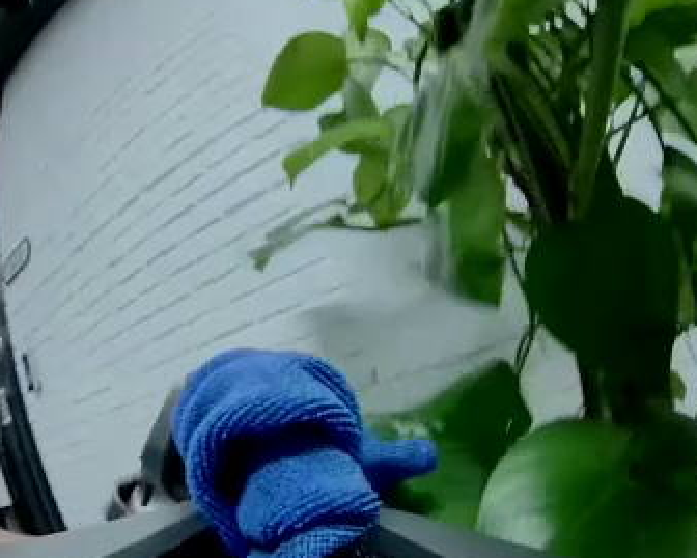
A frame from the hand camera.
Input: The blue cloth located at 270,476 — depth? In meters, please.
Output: About 0.067 m.
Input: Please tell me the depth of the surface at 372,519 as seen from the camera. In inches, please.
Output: About 2.7 in.
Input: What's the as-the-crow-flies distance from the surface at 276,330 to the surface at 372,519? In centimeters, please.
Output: About 60.2 cm.
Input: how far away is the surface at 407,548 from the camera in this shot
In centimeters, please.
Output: About 6.0 cm.
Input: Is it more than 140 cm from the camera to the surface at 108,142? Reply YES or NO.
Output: NO.
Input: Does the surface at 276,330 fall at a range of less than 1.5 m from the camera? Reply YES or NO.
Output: YES.
